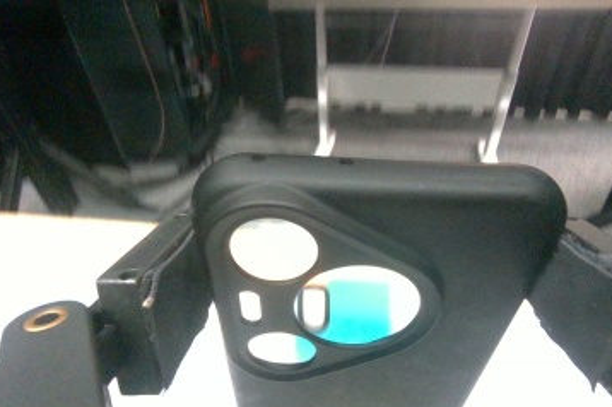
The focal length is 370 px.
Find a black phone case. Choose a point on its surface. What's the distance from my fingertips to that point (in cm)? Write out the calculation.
Where the fingertips would meet: pixel (358, 232), depth ≈ 11.2 cm
Black phone case: pixel (457, 226), depth ≈ 7.5 cm
Forward = object depth − fingertip depth = 7.5 − 11.2 = -3.7 cm
Right of the fingertips ≈ 1.7 cm
Down from the fingertips ≈ -0.4 cm
Total distance = √(forward² + right² + down²) = √((-3.7)² + 1.7² + (-0.4)²) = 4.1 cm
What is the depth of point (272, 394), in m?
0.100
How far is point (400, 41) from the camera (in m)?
1.651
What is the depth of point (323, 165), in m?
0.074
